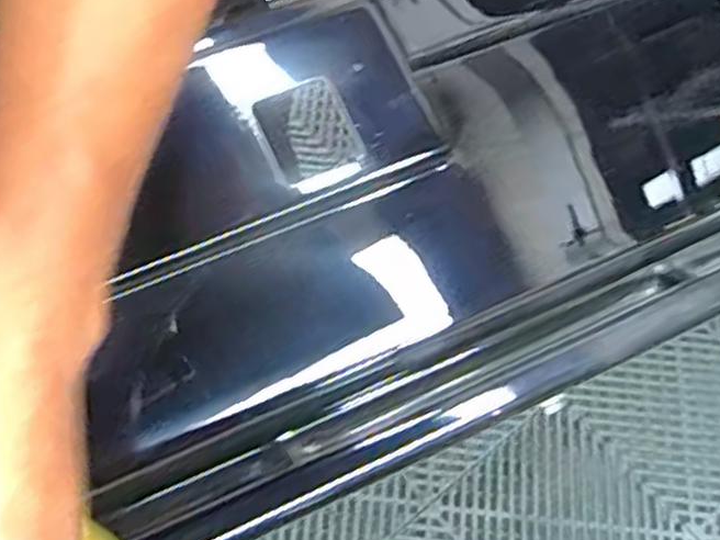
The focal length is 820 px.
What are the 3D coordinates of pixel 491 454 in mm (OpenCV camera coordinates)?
(140, 202, 899)

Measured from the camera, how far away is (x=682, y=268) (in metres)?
0.48

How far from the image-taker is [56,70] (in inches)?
9.75

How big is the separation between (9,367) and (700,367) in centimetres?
87.4

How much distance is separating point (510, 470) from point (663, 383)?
8.21 inches

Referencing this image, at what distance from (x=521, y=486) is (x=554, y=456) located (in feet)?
0.17

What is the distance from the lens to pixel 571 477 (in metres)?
0.89

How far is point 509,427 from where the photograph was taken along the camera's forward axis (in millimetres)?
910

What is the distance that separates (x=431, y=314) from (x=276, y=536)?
311 mm

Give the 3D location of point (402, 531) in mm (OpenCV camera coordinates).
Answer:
(42, 274, 856)

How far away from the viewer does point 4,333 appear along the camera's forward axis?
0.23 metres

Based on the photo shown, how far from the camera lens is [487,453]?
0.90 m

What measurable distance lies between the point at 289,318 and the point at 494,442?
294 mm

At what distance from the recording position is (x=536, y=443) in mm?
906

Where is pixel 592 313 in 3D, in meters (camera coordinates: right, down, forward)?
(0.136, 0.026, 0.492)

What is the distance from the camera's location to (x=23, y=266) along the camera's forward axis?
0.24 metres

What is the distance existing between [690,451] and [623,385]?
0.316 feet

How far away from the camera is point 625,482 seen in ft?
2.95
